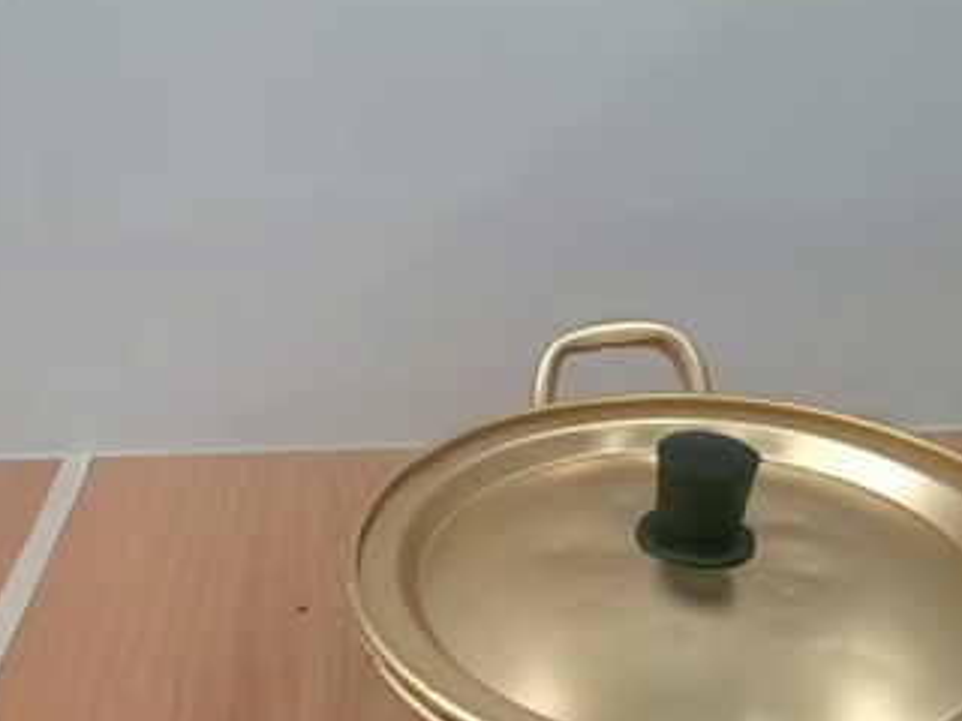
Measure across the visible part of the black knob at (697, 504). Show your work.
Real size: about 3.2 cm
Opposite edges: (691, 569), (705, 431)
Apparent size = sqrt((705 - 691)^2 + (569 - 431)^2) = 139 px
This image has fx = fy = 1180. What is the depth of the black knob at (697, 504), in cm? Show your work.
Depth = focal length * real size / apparent size = 1180 * 3.2 / 139 = 27.2 cm
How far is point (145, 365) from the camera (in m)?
0.49
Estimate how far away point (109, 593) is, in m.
0.41
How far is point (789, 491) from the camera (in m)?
0.31
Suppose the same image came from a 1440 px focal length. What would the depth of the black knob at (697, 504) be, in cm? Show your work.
Depth = focal length * real size / apparent size = 1440 * 3.2 / 139 = 33.2 cm
